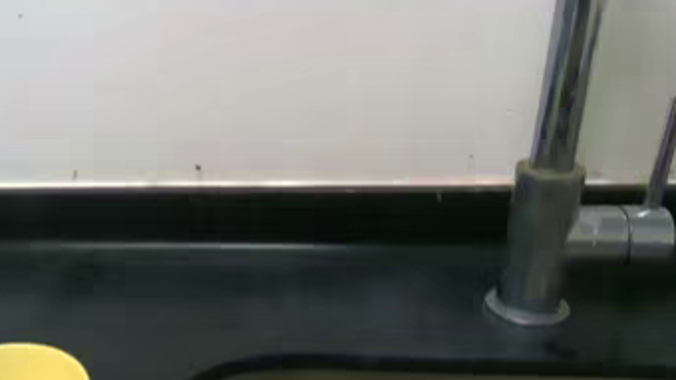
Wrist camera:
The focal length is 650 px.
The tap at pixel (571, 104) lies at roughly 379 millimeters from the camera.
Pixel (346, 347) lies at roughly 382 millimeters from the camera.
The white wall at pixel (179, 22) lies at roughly 456 millimeters from the camera.
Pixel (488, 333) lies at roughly 400 millimeters from the camera.
